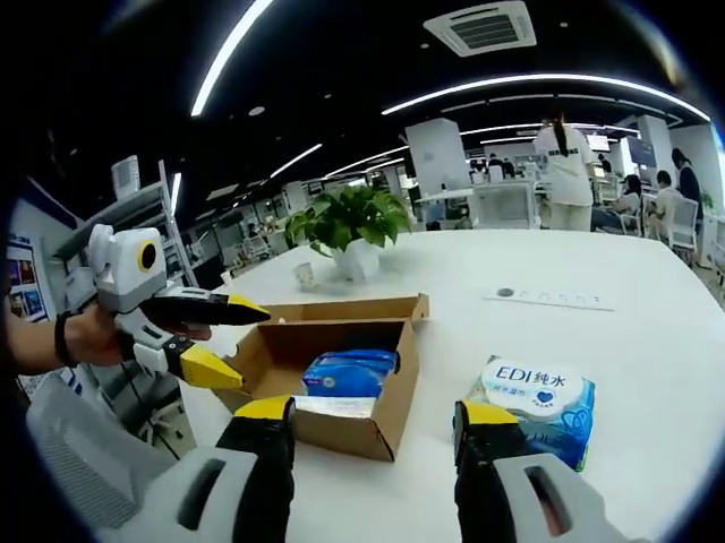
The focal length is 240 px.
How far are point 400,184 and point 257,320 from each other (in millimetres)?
5930

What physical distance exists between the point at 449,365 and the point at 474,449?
277 millimetres

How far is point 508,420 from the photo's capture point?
7.5 cm

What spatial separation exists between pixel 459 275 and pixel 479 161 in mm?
6290

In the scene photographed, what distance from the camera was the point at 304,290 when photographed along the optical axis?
81.1 cm

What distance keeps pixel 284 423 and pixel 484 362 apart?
1.015 ft

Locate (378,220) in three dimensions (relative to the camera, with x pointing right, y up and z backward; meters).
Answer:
(0.013, 0.211, -0.690)

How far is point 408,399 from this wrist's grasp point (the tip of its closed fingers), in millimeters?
165

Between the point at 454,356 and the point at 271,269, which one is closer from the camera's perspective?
the point at 454,356

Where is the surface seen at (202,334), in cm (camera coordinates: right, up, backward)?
(-18.7, -4.7, -20.8)

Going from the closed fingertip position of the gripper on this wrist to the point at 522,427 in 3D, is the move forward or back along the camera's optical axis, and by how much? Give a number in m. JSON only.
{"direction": "forward", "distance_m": 0.028}

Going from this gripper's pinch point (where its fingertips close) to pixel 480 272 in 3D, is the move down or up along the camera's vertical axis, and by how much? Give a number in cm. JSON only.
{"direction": "up", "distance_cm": 10.5}

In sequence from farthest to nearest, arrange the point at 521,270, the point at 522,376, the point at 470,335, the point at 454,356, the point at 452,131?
the point at 452,131 → the point at 521,270 → the point at 470,335 → the point at 454,356 → the point at 522,376

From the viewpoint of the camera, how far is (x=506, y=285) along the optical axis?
48.6 centimetres

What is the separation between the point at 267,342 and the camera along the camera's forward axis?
42.1 centimetres

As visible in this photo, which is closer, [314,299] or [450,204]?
[314,299]

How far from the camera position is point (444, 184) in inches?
195.73

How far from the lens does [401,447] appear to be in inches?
8.89

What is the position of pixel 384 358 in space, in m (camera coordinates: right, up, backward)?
(0.012, -0.085, -0.293)

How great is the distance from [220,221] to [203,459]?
6290mm

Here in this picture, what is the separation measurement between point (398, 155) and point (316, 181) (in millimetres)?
2111

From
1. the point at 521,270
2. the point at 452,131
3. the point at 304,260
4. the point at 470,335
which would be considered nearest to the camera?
the point at 470,335

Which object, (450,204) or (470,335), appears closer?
(470,335)

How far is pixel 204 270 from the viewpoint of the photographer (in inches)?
82.46

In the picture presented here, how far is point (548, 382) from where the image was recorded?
17.0cm

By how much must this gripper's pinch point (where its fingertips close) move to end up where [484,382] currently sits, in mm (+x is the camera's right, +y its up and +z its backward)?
(98, -37, -82)

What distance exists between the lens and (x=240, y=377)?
140 mm
